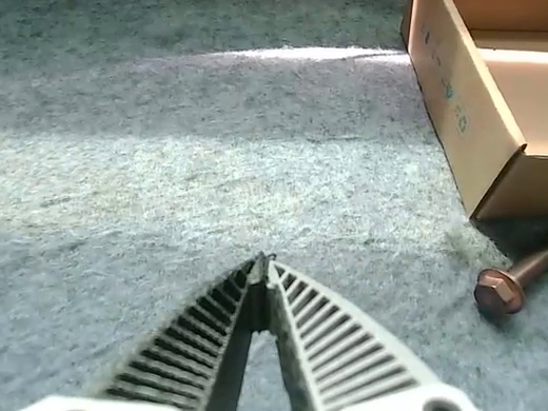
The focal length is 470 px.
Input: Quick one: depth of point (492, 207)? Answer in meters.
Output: Approximately 0.210 meters.
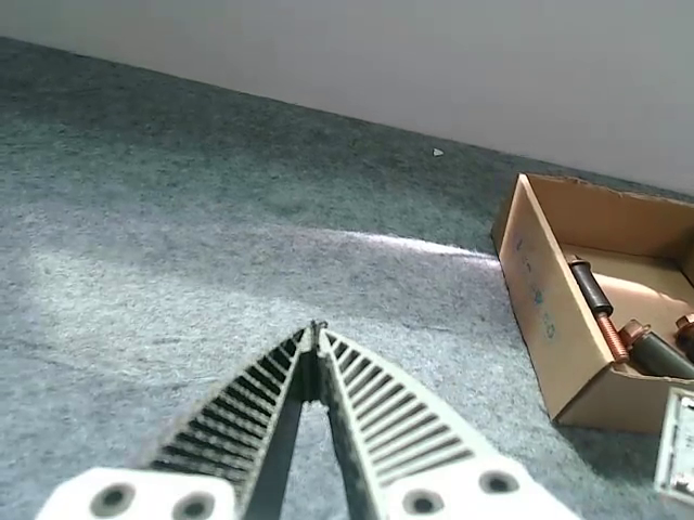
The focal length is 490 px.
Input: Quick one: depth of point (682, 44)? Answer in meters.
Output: Approximately 0.381 meters.
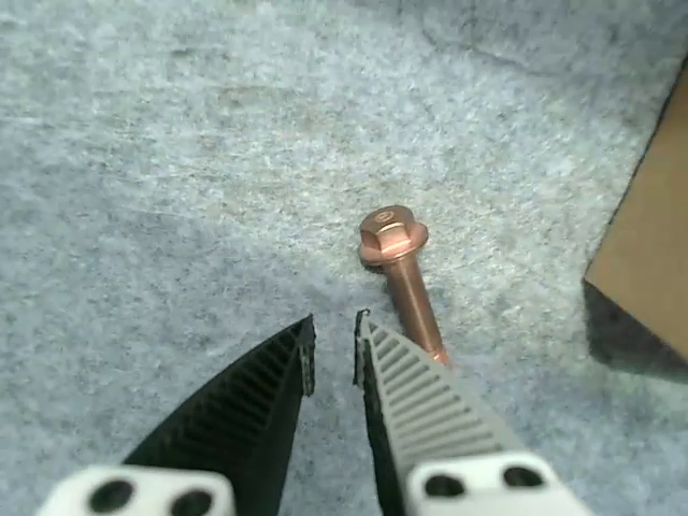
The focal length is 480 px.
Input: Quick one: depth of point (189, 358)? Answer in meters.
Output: Approximately 0.158 meters.
